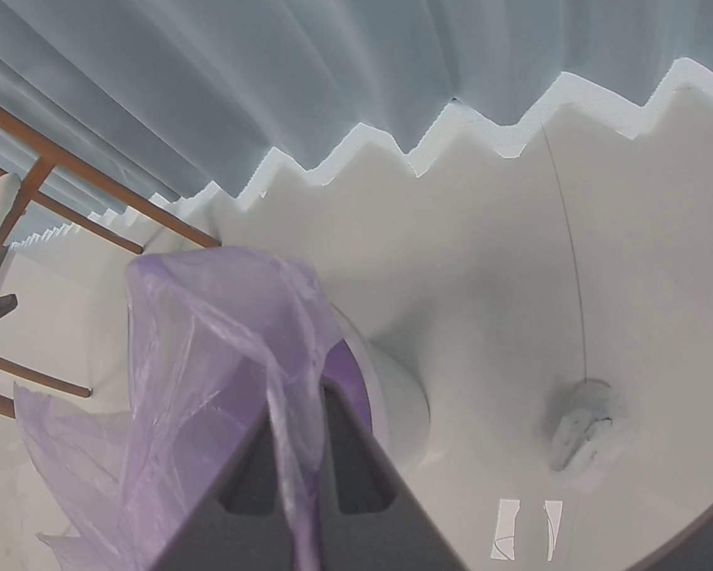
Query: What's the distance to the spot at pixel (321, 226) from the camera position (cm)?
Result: around 56.1 cm
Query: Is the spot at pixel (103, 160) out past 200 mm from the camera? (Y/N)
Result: Y
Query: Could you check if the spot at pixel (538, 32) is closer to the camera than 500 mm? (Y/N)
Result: Y
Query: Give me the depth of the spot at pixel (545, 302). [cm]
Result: around 38.3 cm
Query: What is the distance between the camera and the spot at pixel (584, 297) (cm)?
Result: around 36.4 cm
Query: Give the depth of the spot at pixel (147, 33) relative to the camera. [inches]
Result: around 13.3 in
